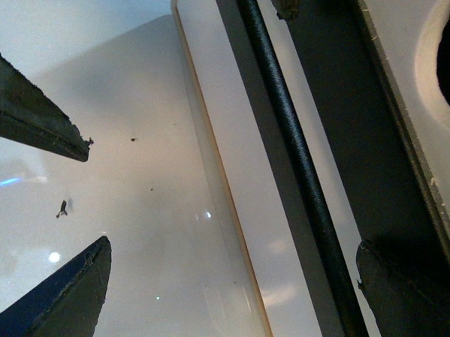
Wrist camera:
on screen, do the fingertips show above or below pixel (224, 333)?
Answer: above
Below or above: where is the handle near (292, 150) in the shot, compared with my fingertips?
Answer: above
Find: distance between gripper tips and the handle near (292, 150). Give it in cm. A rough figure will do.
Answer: approx. 4 cm
